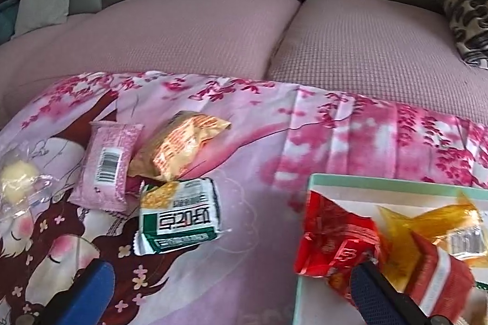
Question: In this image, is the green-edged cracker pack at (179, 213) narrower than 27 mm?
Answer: No.

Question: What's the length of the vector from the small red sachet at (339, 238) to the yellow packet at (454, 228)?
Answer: 91 mm.

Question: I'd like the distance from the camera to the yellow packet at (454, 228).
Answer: 149 mm.

